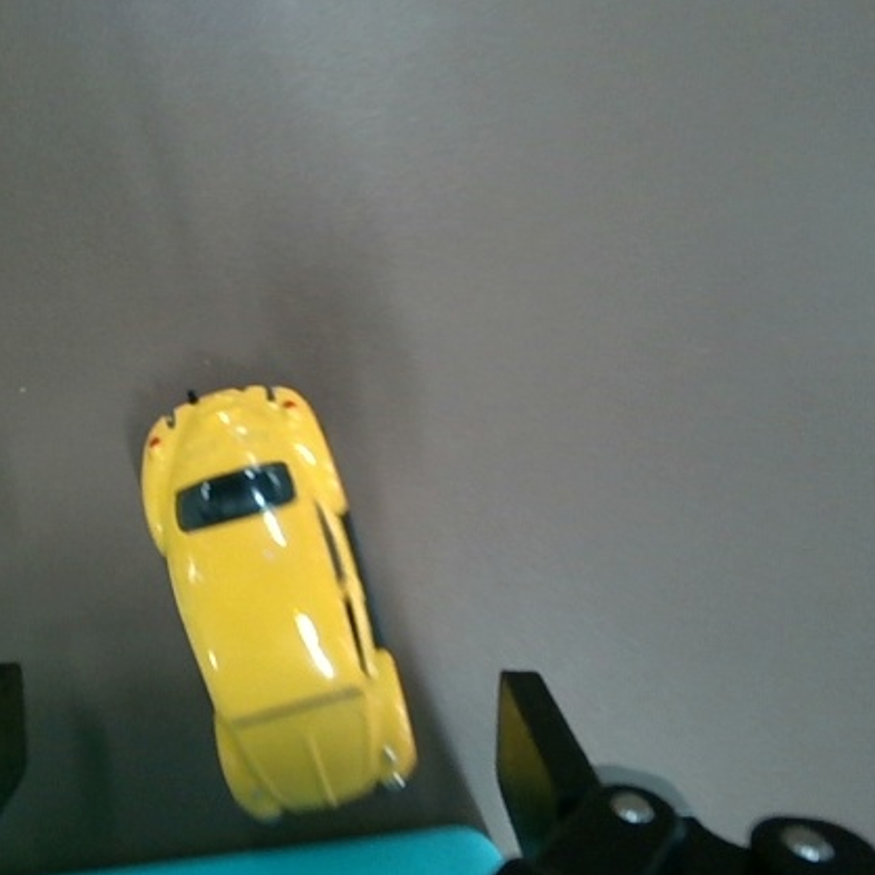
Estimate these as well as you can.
Compute the distance from the fingertips to the car at (271, 603). Round it. Write numbers in words.
two centimetres

